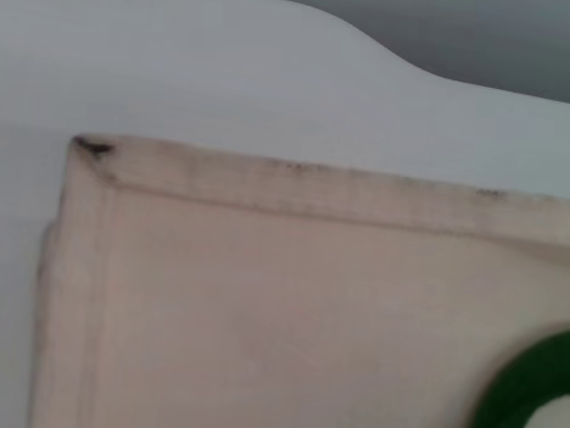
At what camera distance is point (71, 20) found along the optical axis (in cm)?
23.9

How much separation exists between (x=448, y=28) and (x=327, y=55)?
0.074m

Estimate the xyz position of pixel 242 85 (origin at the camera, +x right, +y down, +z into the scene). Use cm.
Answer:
(-1.4, -4.3, 25.0)

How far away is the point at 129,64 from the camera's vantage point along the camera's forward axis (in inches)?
9.37

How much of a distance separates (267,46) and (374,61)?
4.4 cm

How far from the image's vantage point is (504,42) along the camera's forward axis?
33.1 cm

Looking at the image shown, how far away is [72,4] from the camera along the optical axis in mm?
242

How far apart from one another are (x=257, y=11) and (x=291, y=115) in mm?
46

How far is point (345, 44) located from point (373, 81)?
18 mm

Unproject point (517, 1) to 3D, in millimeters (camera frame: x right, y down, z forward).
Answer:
(99, -90, 313)

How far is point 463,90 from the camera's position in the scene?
292 mm

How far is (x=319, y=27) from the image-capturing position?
27.9cm

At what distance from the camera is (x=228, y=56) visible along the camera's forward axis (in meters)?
0.255

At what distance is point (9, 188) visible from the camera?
207 mm

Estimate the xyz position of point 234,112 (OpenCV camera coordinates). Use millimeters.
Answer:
(-17, -33, 243)

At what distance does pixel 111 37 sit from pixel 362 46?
95 millimetres

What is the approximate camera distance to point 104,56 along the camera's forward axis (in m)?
0.236
